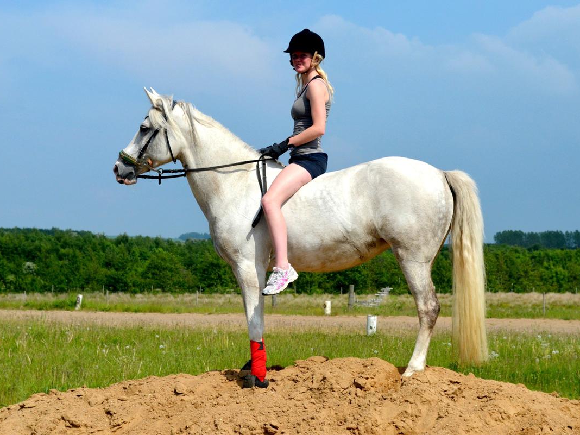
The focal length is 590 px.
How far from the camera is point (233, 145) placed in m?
5.80

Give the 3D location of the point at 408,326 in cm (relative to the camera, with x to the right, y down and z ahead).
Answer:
(335, 309, 1665)

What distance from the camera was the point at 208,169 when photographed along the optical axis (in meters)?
5.65

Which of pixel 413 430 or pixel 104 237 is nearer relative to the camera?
pixel 413 430

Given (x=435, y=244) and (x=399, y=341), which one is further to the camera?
(x=399, y=341)

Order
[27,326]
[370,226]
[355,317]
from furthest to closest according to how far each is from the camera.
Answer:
[355,317] > [27,326] > [370,226]

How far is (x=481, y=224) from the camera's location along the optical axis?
5541 millimetres

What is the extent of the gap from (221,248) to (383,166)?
1657 millimetres

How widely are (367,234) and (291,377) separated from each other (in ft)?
4.93

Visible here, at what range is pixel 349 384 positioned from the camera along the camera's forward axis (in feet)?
16.4

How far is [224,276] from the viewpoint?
3822cm

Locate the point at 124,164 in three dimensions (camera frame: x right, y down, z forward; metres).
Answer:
(-1.57, -0.50, 5.57)

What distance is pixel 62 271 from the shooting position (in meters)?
39.6

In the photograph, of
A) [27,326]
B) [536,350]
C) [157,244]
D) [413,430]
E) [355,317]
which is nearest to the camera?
[413,430]

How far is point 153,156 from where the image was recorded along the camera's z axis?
5.59 m

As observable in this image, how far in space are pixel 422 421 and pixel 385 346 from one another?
551 centimetres

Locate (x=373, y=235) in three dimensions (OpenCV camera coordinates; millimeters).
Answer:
(754, 166, 5295)

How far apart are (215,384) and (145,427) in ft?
2.71

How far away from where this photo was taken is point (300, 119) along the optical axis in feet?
18.2

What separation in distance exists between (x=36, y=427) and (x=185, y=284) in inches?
1346

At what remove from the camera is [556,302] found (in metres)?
34.0

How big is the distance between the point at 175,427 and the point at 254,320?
1.11 meters

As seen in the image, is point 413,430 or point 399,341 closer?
point 413,430
